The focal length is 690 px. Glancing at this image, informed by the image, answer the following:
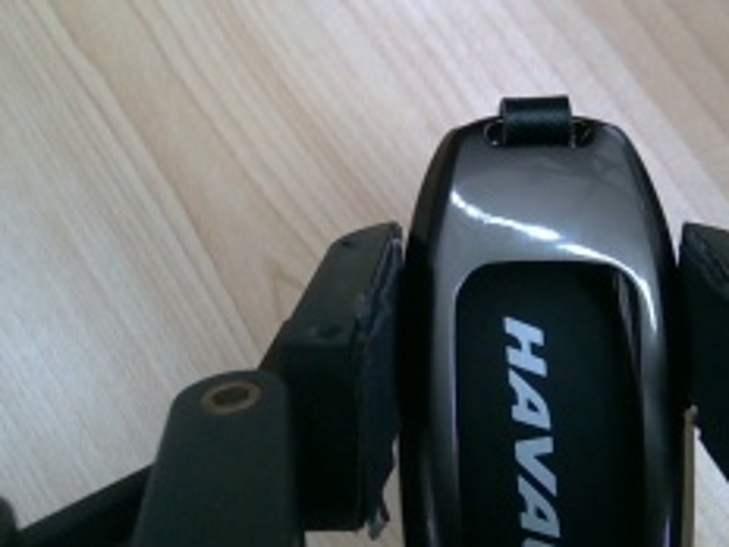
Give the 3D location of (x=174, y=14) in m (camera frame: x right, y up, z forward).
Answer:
(-0.052, 0.072, 0.197)

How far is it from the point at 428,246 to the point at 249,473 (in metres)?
0.040

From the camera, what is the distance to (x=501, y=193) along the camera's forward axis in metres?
0.090

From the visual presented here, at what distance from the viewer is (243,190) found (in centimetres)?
18.9

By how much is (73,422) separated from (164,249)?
0.049m

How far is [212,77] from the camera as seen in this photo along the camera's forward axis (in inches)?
7.63

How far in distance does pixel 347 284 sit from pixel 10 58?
16.3 cm

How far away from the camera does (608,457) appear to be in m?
0.082

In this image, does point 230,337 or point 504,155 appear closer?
point 504,155

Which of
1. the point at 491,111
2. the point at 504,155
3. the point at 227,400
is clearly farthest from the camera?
the point at 491,111

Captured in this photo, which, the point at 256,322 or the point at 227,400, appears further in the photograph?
the point at 256,322

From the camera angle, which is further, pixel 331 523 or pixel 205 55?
pixel 205 55

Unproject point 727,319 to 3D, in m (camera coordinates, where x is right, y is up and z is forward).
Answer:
(0.042, -0.006, 0.075)

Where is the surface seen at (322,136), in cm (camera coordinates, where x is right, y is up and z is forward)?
(-1.1, 3.7, 18.8)

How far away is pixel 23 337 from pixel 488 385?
0.488ft

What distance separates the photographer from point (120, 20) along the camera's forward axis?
0.199 metres

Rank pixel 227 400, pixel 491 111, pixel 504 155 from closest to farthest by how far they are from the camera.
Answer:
pixel 227 400, pixel 504 155, pixel 491 111

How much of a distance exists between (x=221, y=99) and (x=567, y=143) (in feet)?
0.400

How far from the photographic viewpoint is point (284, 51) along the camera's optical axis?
19.1 centimetres

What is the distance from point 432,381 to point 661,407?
29mm

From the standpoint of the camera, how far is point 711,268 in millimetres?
81

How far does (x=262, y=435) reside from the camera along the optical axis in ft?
0.214

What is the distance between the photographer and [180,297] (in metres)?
0.189
